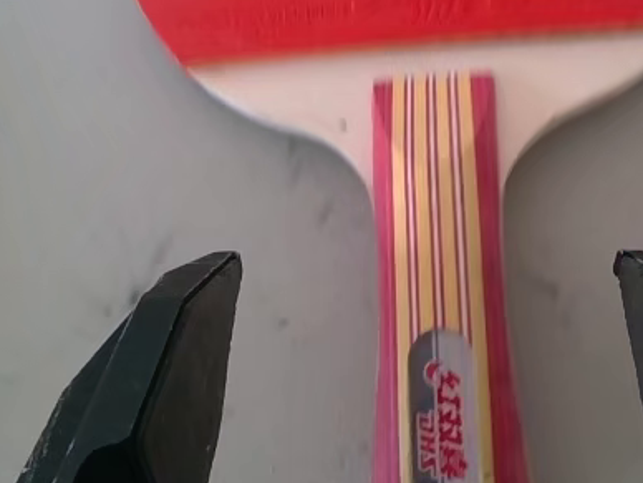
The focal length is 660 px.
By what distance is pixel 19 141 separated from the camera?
0.16 meters

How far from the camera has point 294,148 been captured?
5.60 inches

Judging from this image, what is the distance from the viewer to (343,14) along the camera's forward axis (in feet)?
0.44

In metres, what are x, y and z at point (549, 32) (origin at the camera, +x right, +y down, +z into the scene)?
(0.045, -0.041, 0.124)

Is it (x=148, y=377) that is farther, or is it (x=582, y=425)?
(x=582, y=425)

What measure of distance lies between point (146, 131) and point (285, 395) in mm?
68

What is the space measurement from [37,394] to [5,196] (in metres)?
0.05

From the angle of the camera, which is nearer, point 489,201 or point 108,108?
point 489,201

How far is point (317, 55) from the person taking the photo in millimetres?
136

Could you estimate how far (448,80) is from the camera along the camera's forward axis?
12.1 cm

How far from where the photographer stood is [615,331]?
11.8 centimetres

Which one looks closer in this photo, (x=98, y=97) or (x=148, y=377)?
(x=148, y=377)

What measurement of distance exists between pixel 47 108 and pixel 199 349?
0.09m

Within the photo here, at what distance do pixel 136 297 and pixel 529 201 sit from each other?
85mm

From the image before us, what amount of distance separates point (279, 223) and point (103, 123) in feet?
0.17

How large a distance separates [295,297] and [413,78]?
4.9 centimetres

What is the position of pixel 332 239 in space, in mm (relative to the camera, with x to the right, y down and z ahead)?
(2, 0, 135)

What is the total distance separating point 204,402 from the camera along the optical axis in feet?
0.33

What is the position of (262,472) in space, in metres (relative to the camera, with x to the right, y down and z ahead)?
(-0.011, 0.045, 0.129)

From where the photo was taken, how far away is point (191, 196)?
14.6 centimetres

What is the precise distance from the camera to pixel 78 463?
7.2 cm

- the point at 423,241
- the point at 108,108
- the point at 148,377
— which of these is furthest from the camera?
the point at 108,108

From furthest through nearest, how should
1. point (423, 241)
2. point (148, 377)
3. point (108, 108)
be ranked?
1. point (108, 108)
2. point (423, 241)
3. point (148, 377)
